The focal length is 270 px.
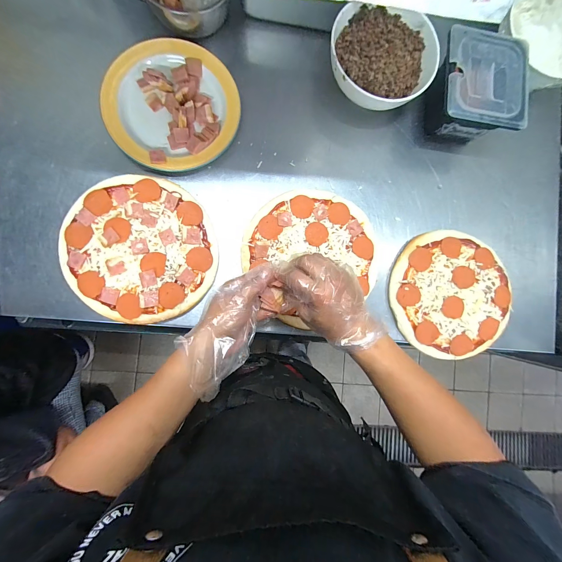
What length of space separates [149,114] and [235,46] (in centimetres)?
25.3

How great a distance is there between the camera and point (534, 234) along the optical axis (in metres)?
0.592

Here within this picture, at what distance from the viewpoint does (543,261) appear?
58.8 cm

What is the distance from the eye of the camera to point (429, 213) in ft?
1.835

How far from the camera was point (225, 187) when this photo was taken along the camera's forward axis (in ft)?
1.710

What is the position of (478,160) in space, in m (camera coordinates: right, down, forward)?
(0.429, -0.262, 0.582)

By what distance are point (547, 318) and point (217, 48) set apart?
930mm

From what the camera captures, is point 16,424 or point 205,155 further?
point 16,424

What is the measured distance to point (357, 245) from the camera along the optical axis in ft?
1.706

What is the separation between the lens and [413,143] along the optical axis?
22.54 inches

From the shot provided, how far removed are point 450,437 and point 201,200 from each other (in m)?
0.519

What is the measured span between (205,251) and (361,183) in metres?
0.345

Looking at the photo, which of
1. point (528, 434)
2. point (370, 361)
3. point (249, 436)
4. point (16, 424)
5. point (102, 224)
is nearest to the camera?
point (249, 436)

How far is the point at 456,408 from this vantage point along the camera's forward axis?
12.53 inches

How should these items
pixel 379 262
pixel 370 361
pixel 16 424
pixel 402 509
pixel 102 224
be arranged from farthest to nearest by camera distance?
pixel 16 424 > pixel 379 262 > pixel 102 224 > pixel 370 361 > pixel 402 509

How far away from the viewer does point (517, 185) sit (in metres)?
0.594

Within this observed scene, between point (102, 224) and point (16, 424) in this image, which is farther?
point (16, 424)

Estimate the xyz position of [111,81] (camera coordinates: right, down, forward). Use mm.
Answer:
(-306, -360, 483)

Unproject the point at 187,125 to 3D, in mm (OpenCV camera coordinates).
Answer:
(-175, -292, 501)

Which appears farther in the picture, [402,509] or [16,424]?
[16,424]

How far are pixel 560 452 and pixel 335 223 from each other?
2206 mm

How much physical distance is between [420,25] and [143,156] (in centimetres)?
57.6

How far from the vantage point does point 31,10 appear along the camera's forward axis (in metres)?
0.571
